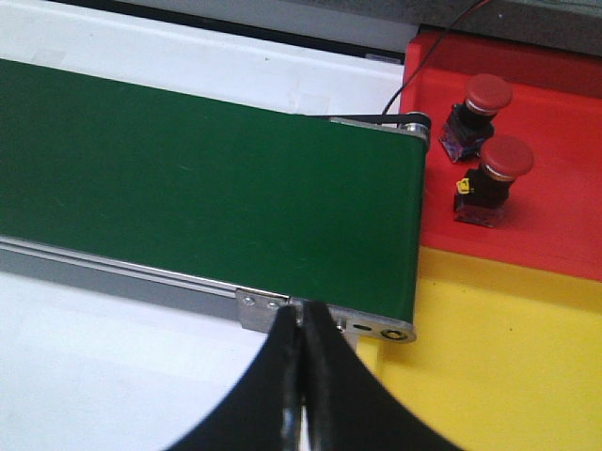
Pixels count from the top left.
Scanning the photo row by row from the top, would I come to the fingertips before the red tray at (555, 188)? No.
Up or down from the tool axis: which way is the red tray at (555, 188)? The gripper should go down.
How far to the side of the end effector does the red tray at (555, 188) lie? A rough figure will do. Estimate: 23cm to the right.
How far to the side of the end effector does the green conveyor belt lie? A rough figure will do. Estimate: 7cm to the left.
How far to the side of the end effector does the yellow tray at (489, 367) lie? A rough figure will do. Estimate: 13cm to the right.
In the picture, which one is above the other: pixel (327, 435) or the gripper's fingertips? In the picture, the gripper's fingertips are above pixel (327, 435).
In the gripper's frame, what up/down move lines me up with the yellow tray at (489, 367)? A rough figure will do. It's 15cm down in the gripper's frame.
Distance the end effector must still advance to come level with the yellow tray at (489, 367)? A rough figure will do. Approximately 18cm.
